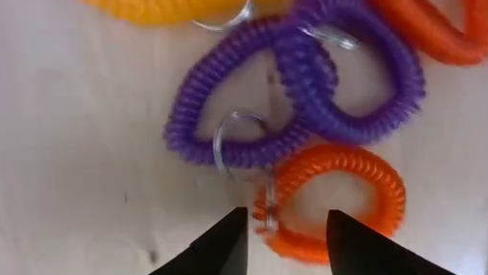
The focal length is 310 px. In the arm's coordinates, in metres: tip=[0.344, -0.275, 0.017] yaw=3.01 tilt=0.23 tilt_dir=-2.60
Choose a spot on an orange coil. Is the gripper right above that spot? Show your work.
Orange coil: at (327, 158)
Where the gripper would land: (283, 219)
Error right in the image ≈ 0.013 m
Error up in the image ≈ 0.022 m
Image right, in the arm's axes = (cos(yaw), sin(yaw)) = (cos(3.01), sin(3.01)) = (-0.991, 0.131)
Image up, in the arm's axes = (-sin(yaw), cos(yaw)) = (-0.131, -0.991)
Move = error right * image right + error up * image up = 0.013 * (-0.991, 0.131) + 0.022 * (-0.131, -0.991) = (-0.016, -0.020) m
Target = tip + move = (0.344, -0.275) + (-0.016, -0.020) = (0.328, -0.295) m
Distance to move = sqrt((-0.016)^2 + (-0.020)^2) = 0.026 m
Lined up (within 0.02 m)? 0.026 >= 0.02, so no
